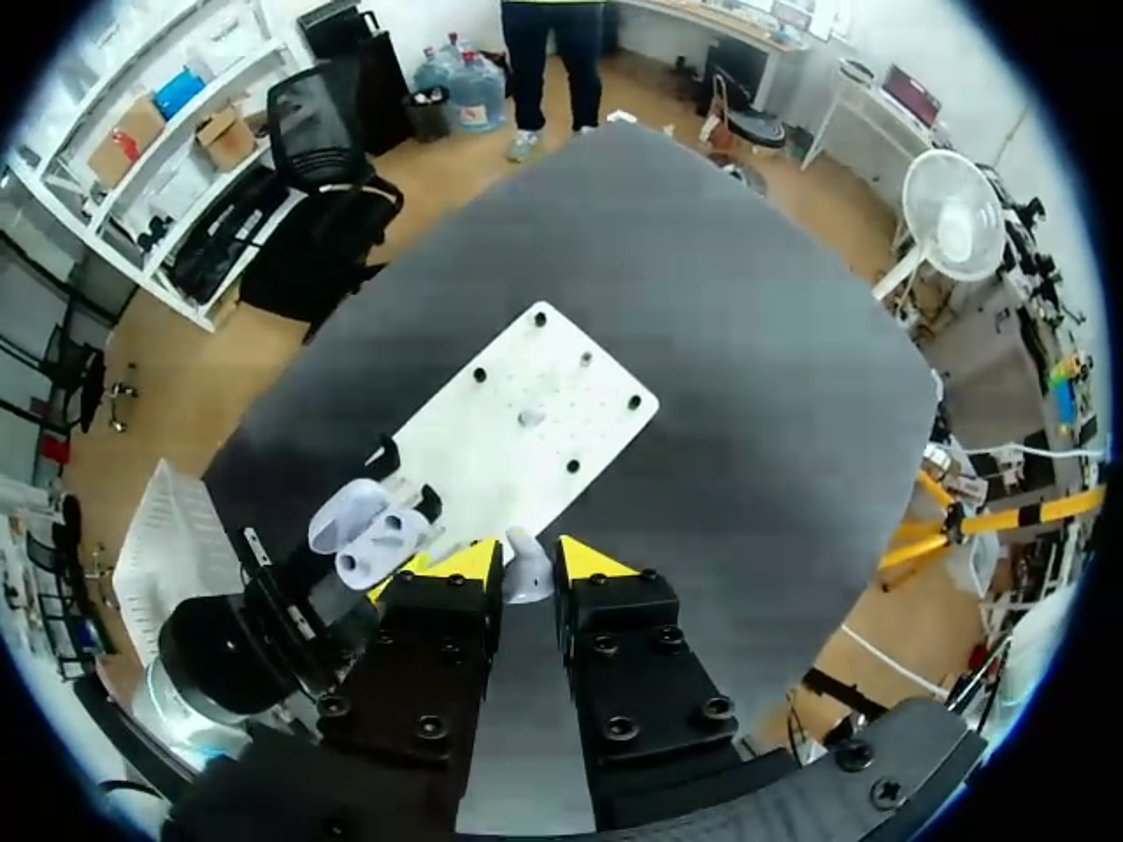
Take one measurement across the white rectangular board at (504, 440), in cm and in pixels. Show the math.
Actual size ≈ 15.9 cm
Edge pixels: (448, 384), (568, 504)
Size in the image = √((568 - 448)² + (504 - 384)²) = 170 px
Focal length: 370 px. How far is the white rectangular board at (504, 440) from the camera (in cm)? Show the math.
Depth = focal length · actual size / size in the image = 370 · 15.9 / 170 = 34.6 cm
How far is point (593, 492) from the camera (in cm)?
32.0
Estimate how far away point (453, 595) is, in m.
0.08
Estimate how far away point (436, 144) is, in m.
1.59
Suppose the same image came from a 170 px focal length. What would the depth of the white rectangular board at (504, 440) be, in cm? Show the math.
Depth = focal length · actual size / size in the image = 170 · 15.9 / 170 = 15.9 cm
